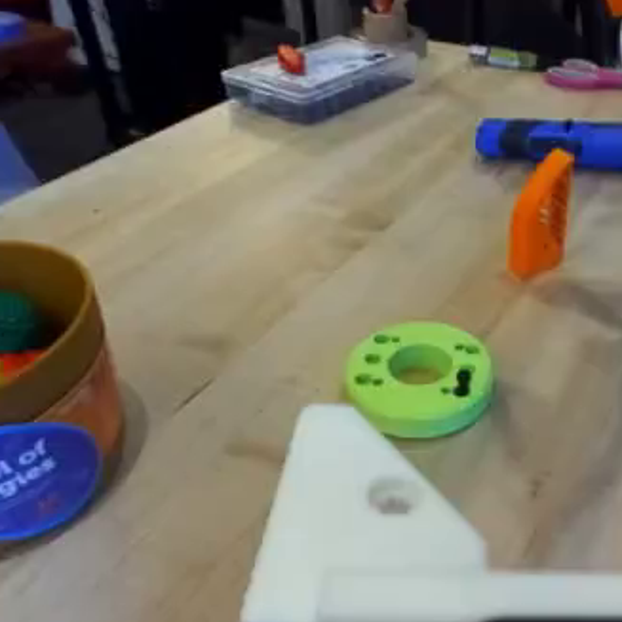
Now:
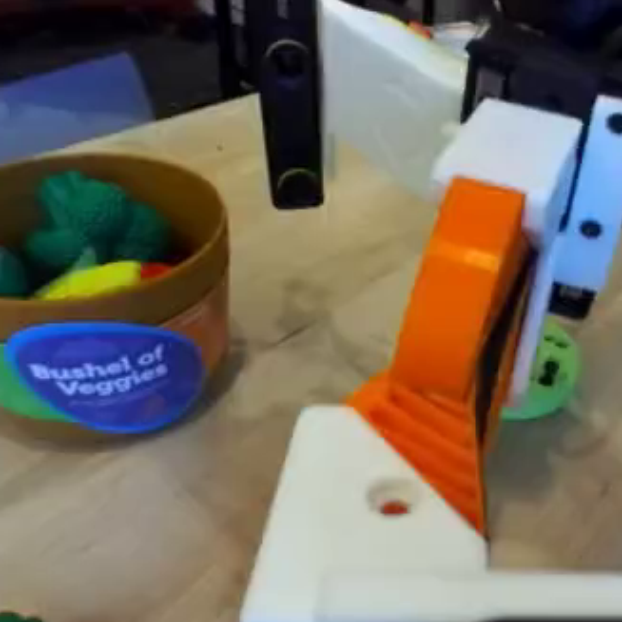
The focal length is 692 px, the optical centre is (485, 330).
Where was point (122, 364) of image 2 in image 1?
[1, 468]
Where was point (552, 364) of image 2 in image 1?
[464, 373]
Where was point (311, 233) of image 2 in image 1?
[203, 282]
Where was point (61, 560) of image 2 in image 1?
out of view
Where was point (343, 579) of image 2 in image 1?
on the gripper
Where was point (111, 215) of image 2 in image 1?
out of view
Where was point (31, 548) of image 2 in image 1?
out of view
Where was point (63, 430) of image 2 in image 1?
out of view
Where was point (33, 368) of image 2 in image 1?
out of view
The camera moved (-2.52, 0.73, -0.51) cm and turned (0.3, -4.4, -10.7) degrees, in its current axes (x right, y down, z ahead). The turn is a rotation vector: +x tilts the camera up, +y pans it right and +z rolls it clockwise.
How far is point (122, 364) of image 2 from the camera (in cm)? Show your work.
Match in image 1: (1, 468)
Lens distortion: small
Corrected for the turn = (1, 468) rotated by (-0.3, 4.4, 10.7) degrees = (59, 382)
Disparity in x = 59 − 122 = -63 px
Pixels from centre = 59 − 485 = -426 px
Depth = (focal length × move right − pixels from centre × move ahead) ÷ disparity = (692 × (-2.52) − (-426) × (-0.51)) ÷ (-63) = (-1743.84 − 217.26) ÷ (-63) = -1961.1 ÷ (-63) = 31.1 cm
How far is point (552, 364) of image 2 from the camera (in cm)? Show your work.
Match in image 1: (464, 373)
Lens distortion: small
Corrected for the turn = (464, 373) rotated by (-0.3, 4.4, 10.7) degrees = (509, 377)
Disparity in x = 509 − 552 = -43 px
Pixels from centre = 509 − 485 = 24 px
Depth = (focal length × move right − pixels from centre × move ahead) ÷ disparity = (692 × (-2.52) − 24 × (-0.51)) ÷ (-43) = (-1743.84 − (-12.24)) ÷ (-43) = -1731.6 ÷ (-43) = 40.3 cm
